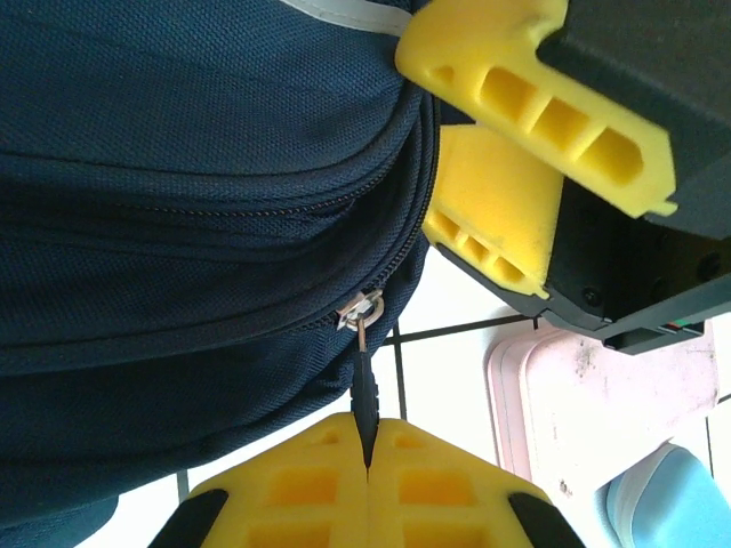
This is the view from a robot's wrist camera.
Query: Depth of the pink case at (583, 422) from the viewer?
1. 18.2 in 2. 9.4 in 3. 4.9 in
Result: 2. 9.4 in
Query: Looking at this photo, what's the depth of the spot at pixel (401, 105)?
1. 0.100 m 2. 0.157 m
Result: 1. 0.100 m
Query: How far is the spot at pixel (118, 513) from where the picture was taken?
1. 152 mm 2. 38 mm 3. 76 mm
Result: 1. 152 mm
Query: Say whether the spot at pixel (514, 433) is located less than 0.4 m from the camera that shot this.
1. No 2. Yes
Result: 2. Yes
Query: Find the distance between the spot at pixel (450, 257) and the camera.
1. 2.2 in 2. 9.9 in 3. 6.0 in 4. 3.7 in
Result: 3. 6.0 in
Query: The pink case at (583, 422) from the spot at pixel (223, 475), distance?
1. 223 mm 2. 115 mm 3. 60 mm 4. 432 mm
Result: 1. 223 mm
